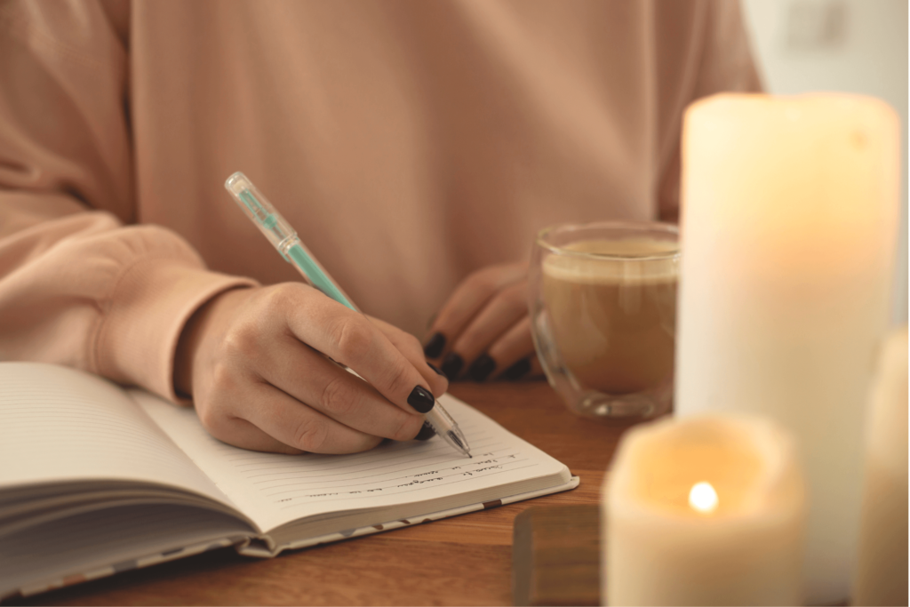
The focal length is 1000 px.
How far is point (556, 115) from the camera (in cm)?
57.9
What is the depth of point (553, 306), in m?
0.405
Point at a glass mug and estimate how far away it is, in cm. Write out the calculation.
Pixel: (607, 315)
Edges: (598, 224), (616, 417)
Size in pixels = √((616 − 598)² + (417 − 224)²) = 194 px
Actual size ≈ 7.8 cm
Depth = focal length × actual size ÷ size in pixels = 1000 × 7.8 ÷ 194 = 40.2 cm
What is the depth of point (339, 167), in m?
0.553
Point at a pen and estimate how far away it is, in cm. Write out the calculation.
Pixel: (317, 277)
Edges: (230, 177), (470, 455)
Size in pixels = √((470 − 230)² + (455 − 177)²) = 367 px
Actual size ≈ 14.9 cm
Depth = focal length × actual size ÷ size in pixels = 1000 × 14.9 ÷ 367 = 40.6 cm
